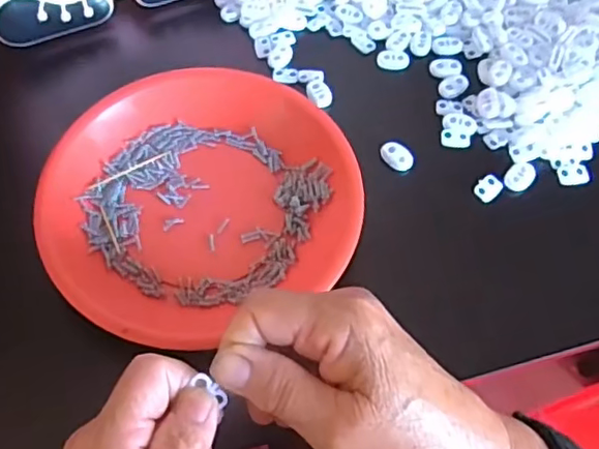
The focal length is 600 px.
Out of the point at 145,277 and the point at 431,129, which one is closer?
the point at 145,277

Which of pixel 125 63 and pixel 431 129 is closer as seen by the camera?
pixel 431 129

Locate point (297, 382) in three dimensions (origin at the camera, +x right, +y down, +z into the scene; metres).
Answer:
(-0.001, 0.065, 0.246)

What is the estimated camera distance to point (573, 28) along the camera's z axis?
457 millimetres

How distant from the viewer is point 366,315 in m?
0.250

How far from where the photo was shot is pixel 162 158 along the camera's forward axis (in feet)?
1.314

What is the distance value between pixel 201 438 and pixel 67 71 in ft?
1.189

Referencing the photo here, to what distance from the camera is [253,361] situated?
0.249 metres

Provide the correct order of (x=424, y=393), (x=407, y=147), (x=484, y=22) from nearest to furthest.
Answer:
(x=424, y=393), (x=407, y=147), (x=484, y=22)

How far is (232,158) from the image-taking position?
1.330ft

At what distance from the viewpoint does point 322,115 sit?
0.396 metres

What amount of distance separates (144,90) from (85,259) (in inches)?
4.97

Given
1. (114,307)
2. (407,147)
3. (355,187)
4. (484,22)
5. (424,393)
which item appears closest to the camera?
(424,393)

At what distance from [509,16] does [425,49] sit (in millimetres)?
67

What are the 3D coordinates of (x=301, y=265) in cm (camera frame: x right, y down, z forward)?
(0.0, 2.5, 36.3)

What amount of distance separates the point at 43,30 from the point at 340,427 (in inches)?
14.42

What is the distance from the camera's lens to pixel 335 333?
0.244 m

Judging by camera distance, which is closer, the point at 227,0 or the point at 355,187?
the point at 355,187

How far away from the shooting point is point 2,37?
1.387 ft

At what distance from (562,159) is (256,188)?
0.671 ft

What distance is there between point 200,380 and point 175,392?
1.2cm

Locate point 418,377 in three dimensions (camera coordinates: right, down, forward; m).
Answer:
(0.047, 0.061, 0.246)

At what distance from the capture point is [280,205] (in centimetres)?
38.9
